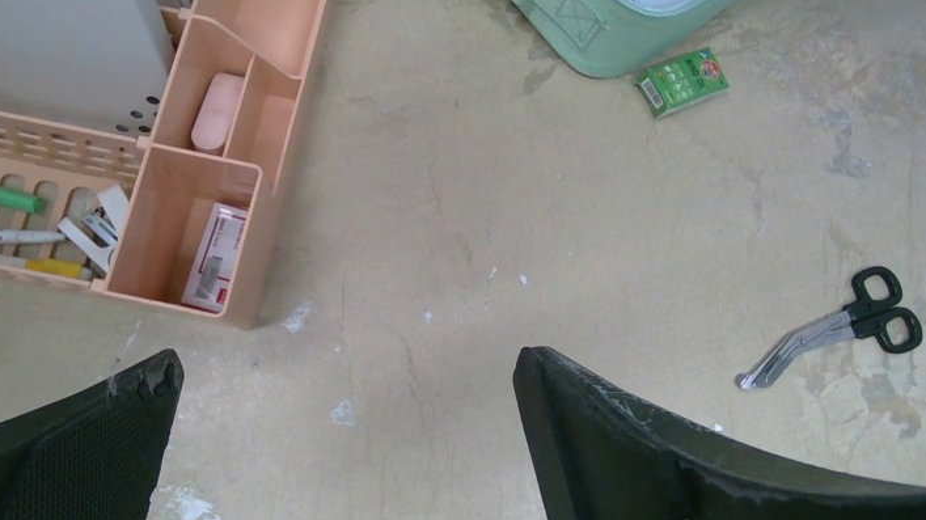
Quick check: width of the small green box at pixel (679,83)? Answer in cm.
3.6 cm
Can you estimate how long the small green box at pixel (679,83) is? Answer in cm.
5.9 cm
Guess how far the small green box at pixel (679,83) is from the lens. Answer in cm.
40.4 cm
